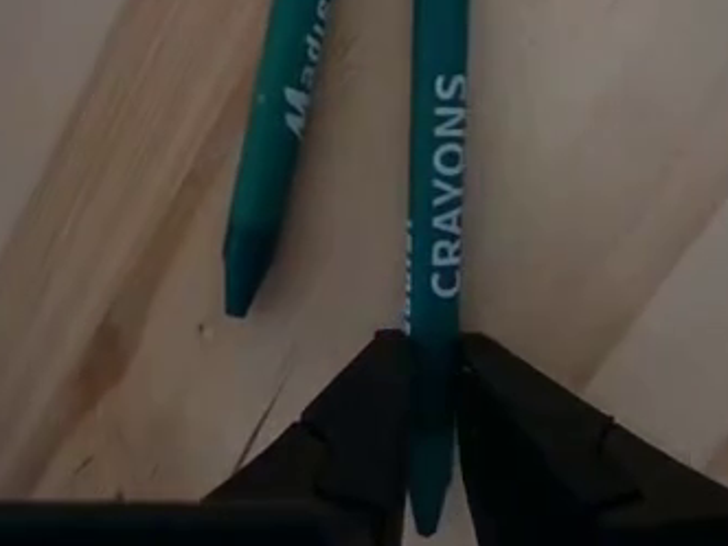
Q1. Need depth of the surface at (531, 229) from the camera. Round it.
A1. 0.10 m

Q2. Need depth of the surface at (332, 253) from the camera. Round it.
A2. 0.11 m

Q3. Need depth of the surface at (426, 137) from the camera. Round it.
A3. 0.09 m

Q4. Need depth of the surface at (378, 303) from the camera. Round it.
A4. 0.11 m

Q5. Need depth of the surface at (494, 128) from the camera. Round it.
A5. 0.10 m

